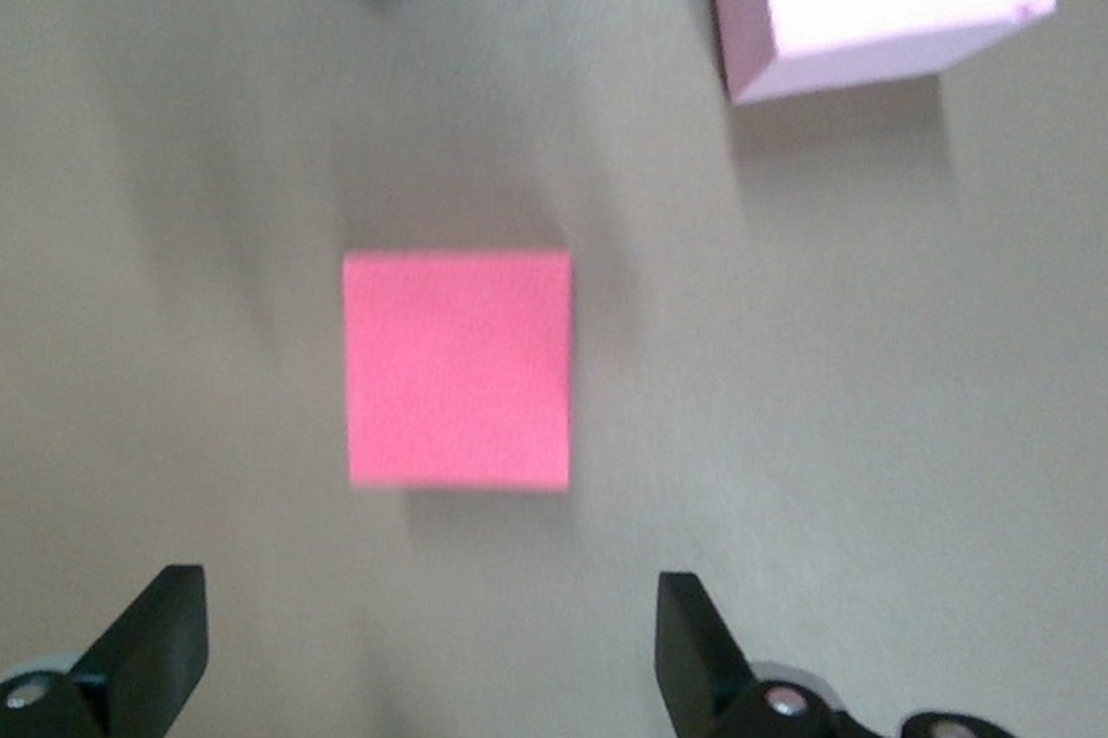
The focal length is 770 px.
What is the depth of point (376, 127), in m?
0.255
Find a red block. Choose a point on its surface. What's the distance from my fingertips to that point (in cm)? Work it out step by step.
Where the fingertips would meet: at (432, 611), depth ≈ 16.4 cm
Red block: at (458, 370), depth ≈ 19.9 cm
Ahead = object depth − fingertip depth = 19.9 − 16.4 = 3.5 cm
Right of the fingertips ≈ 0.4 cm
Down from the fingertips ≈ -4.9 cm
Straight-line distance = √(ahead² + right² + down²) = √(3.5² + 0.4² + (-4.9)²) = 6.0 cm
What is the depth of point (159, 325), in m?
0.270
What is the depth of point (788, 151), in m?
0.241
